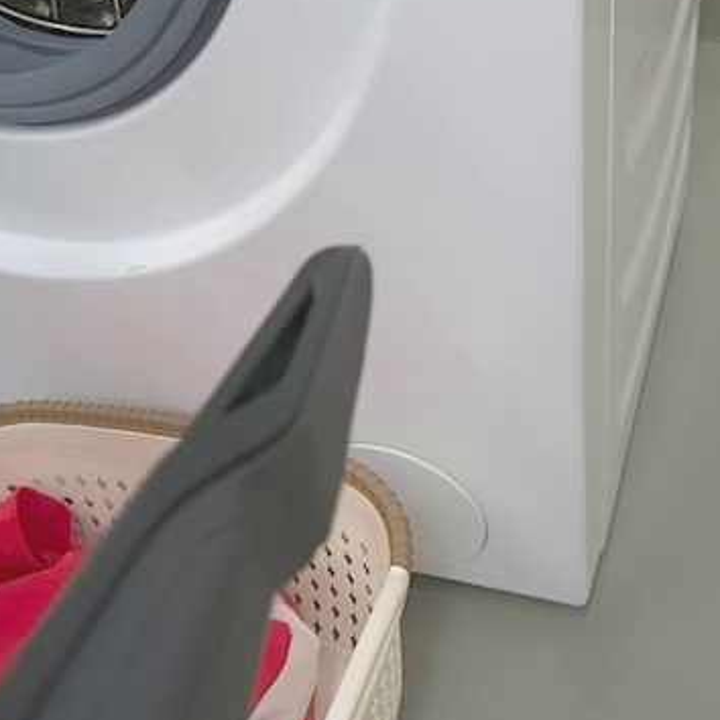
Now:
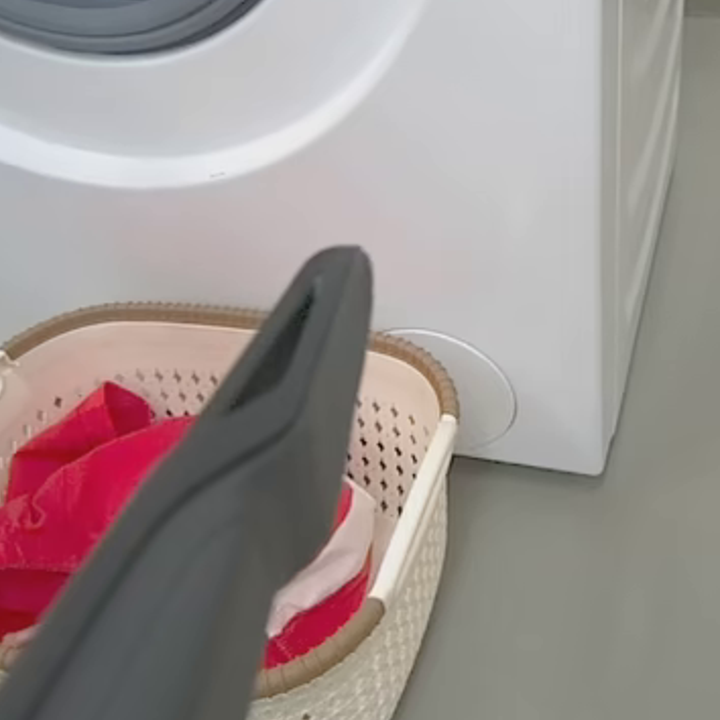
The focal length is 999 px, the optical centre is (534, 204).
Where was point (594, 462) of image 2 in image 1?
[578, 589]
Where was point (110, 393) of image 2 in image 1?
[25, 501]
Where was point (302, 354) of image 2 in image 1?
on the gripper
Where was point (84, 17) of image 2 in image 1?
out of view
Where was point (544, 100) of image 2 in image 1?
[514, 204]
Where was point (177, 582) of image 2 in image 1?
on the gripper
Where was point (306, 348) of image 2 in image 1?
on the gripper
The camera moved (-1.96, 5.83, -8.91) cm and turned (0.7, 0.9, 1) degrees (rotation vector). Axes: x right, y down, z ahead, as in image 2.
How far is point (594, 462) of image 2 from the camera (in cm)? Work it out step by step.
In image 1: (578, 589)
Lens distortion: small
Corrected for the turn = (578, 589) rotated by (-0.7, -0.9, -1) degrees = (569, 602)
Shift in y = 602 − 462 = 140 px
Pixels from centre = 602 − 204 = 398 px
Depth = (focal length × move down − pixels from centre × move ahead) ÷ shift = (999 × 5.83 − 398 × (-8.91)) ÷ 140 = (5824.17 − (-3546.18)) ÷ 140 = 9370.35 ÷ 140 = 66.9 cm
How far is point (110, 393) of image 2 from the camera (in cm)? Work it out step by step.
In image 1: (25, 501)
Lens distortion: small
Corrected for the turn = (25, 501) rotated by (-0.7, -0.9, -1) degrees = (9, 526)
Shift in y = 526 − 393 = 133 px
Pixels from centre = 526 − 204 = 322 px
Depth = (focal length × move down − pixels from centre × move ahead) ÷ shift = (999 × 5.83 − 322 × (-8.91)) ÷ 133 = (5824.17 − (-2869.02)) ÷ 133 = 8693.19 ÷ 133 = 65.4 cm
